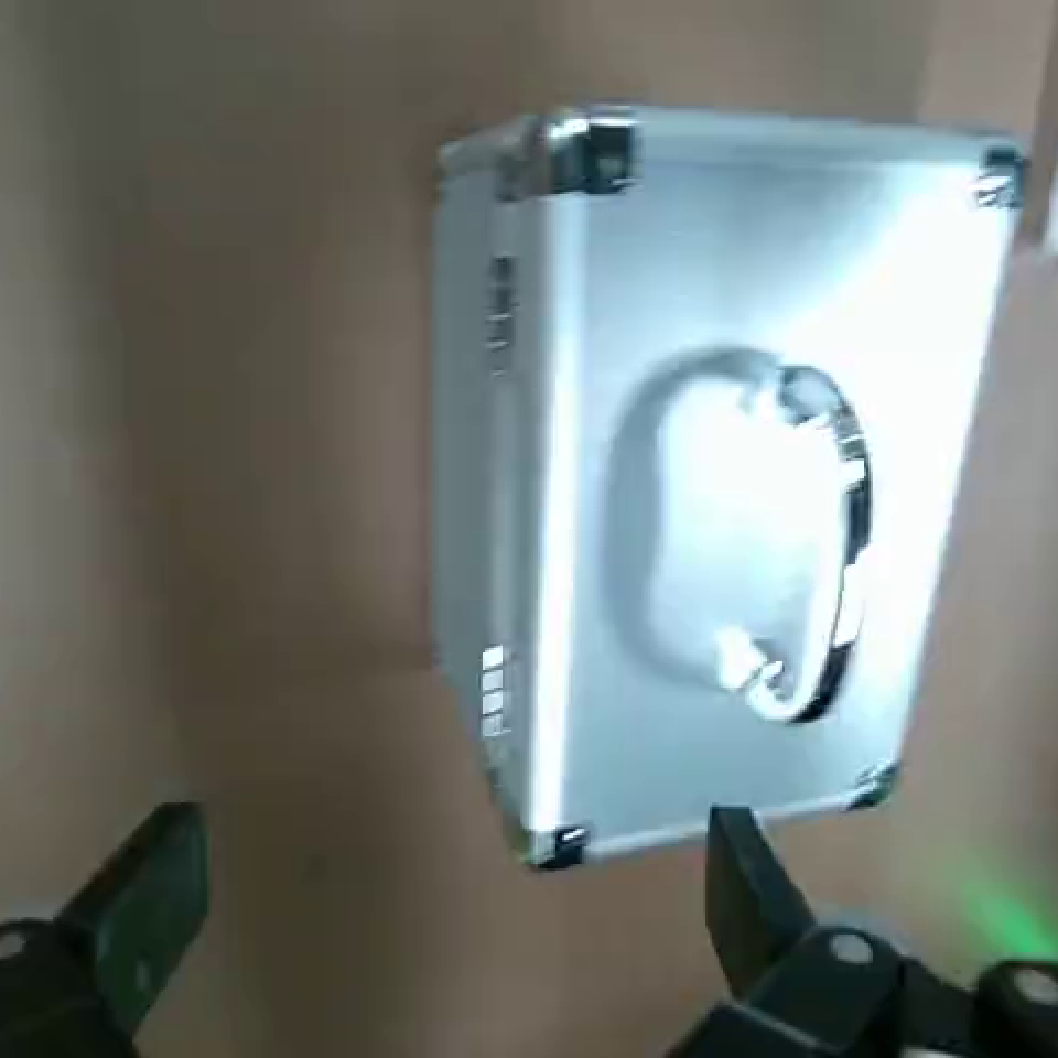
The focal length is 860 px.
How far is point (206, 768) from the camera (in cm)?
42.1
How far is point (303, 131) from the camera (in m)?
0.338
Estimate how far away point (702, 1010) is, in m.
0.592
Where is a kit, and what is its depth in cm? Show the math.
Location: (724, 463)
Edges: (679, 840), (735, 115)
Size in the image = sqrt((735 - 679)^2 + (840 - 115)^2) = 727 px
Real size ≈ 23.9 cm
Depth = focal length * real size / size in the image = 860 * 23.9 / 727 = 28.3 cm
